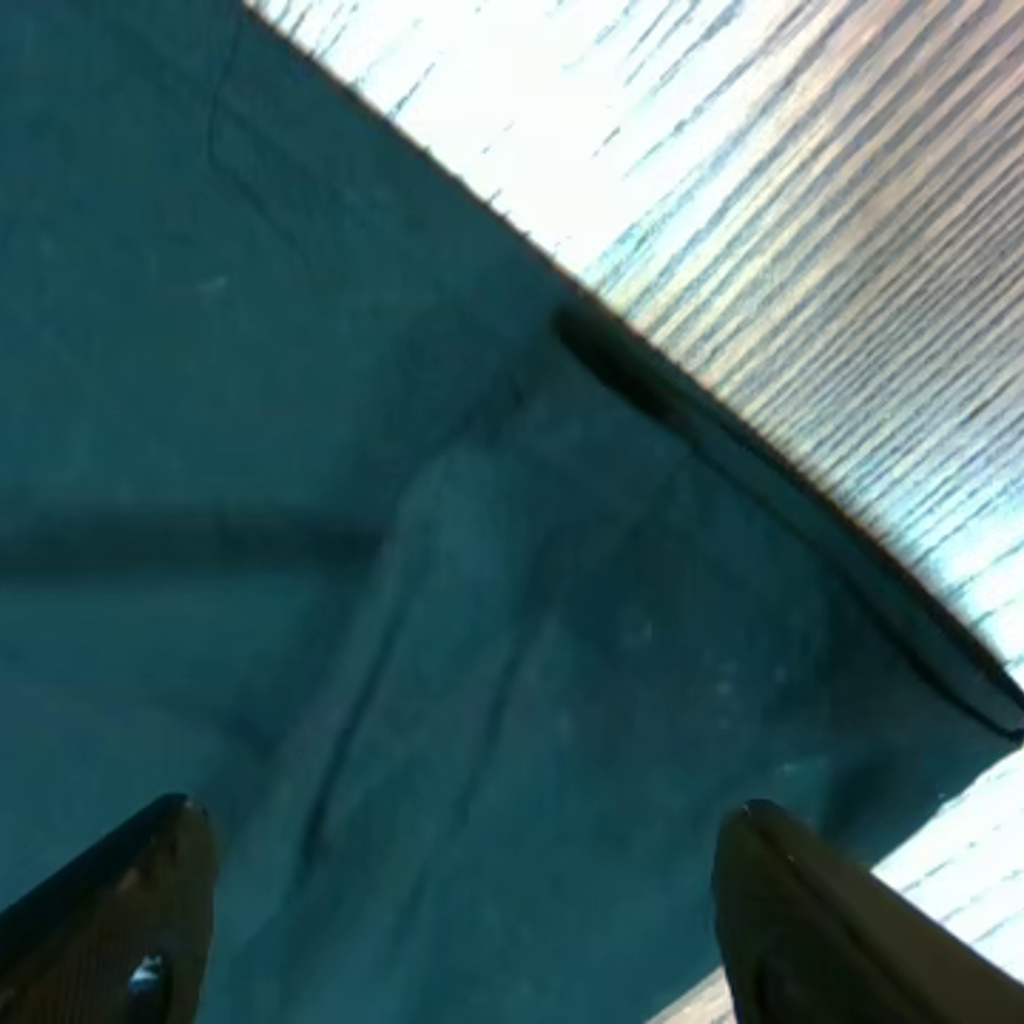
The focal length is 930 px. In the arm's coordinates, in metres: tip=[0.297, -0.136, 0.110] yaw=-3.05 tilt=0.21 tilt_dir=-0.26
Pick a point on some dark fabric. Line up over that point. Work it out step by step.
Dark fabric: at (143, 496)
Going straight down, the gripper lands at: (568, 483)
Offset right in the image ≈ -0.105 m
Offset up in the image ≈ -0.012 m
Image right, in the arm's axes = (cos(yaw), sin(yaw)) = (cos(-3.05), sin(-3.05)) = (-0.996, -0.091)
Image up, in the arm's axes = (-sin(yaw), cos(yaw)) = (0.091, -0.996)
Move = offset right × image right + offset up × image up = -0.105 × (-0.996, -0.091) + (-0.012) × (0.091, -0.996) = (0.103, 0.022) m
Target = tip + move = (0.297, -0.136) + (0.103, 0.022) = (0.400, -0.114) m
Length of the move = √(0.103² + 0.022²) = 0.105 m
Lined up to begin with (within 0.02 m)? 0.105 ≥ 0.02, so no
